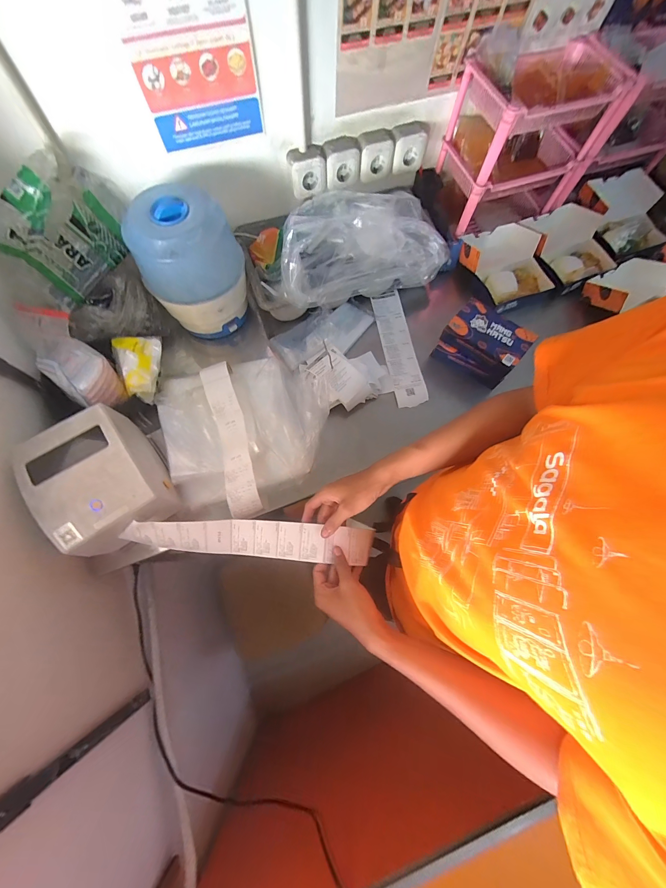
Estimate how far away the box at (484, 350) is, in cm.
76.0
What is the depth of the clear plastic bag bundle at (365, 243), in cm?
74.3
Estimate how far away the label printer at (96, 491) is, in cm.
59.6
